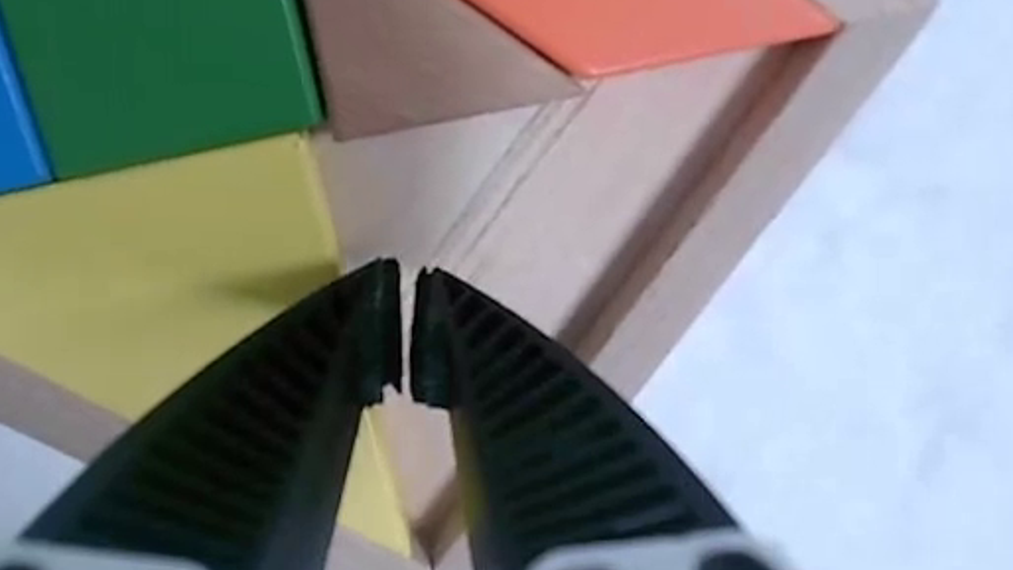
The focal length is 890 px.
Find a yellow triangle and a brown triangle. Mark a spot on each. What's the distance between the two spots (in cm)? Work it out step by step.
Yellow triangle: at (117, 281), depth ~ 12.5 cm
Brown triangle: at (410, 58), depth ~ 11.8 cm
Offset across the image ~ 5.1 cm
Depth offset = 12.5 - 11.8 = 0.7 cm
Distance = sqrt(offset across the image**2 + depth offset**2) = sqrt(5.1**2 + 0.7**2) = 5.1 cm
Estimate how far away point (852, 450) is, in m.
0.15
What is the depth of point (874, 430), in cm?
14.9
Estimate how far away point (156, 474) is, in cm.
8.8
